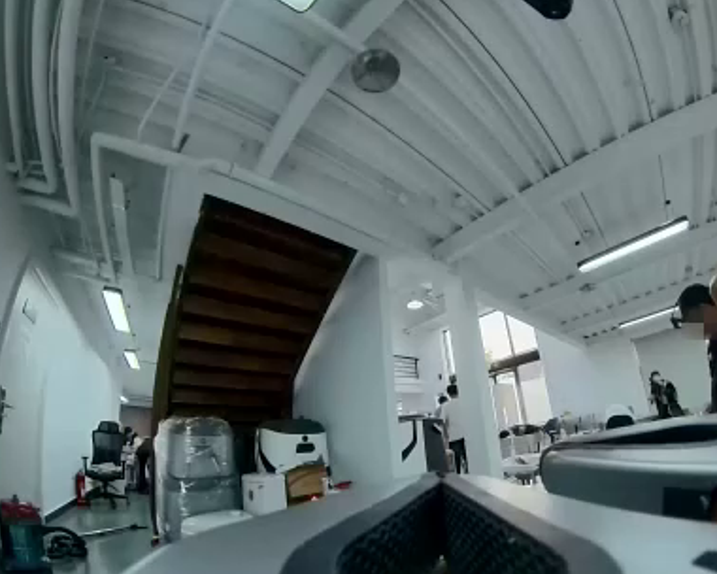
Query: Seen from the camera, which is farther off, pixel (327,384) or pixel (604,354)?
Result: pixel (604,354)
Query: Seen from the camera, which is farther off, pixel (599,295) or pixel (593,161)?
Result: pixel (599,295)
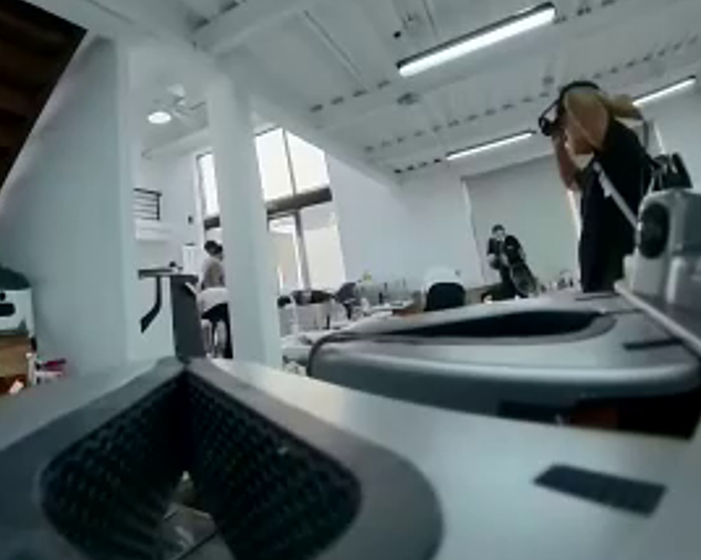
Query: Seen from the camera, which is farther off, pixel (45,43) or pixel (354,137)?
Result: pixel (354,137)
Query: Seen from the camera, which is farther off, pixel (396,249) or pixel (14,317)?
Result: pixel (396,249)
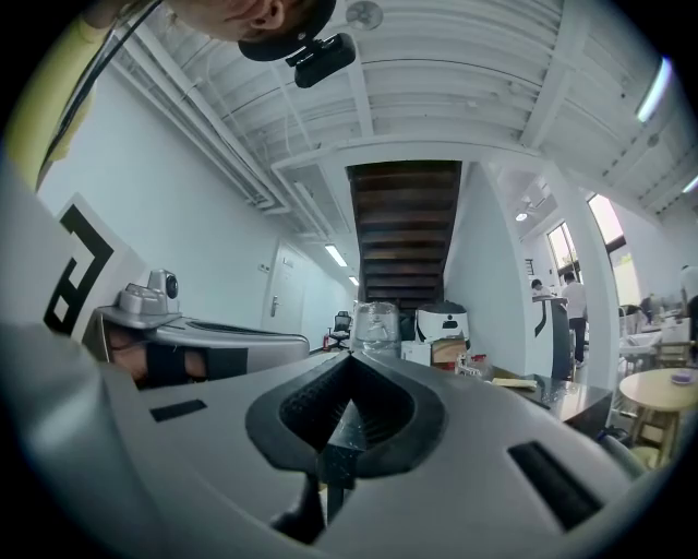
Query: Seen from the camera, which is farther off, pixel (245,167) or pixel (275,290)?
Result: pixel (275,290)
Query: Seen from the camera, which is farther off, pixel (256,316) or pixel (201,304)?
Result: pixel (256,316)
